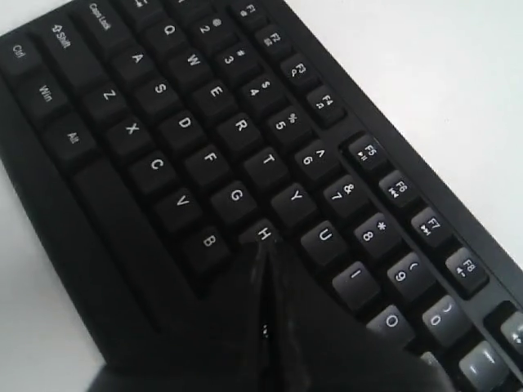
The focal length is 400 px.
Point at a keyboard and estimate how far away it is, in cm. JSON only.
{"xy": [178, 132], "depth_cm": 16.5}
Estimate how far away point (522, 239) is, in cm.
17.9
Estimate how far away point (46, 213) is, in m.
0.157
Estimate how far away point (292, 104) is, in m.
0.172
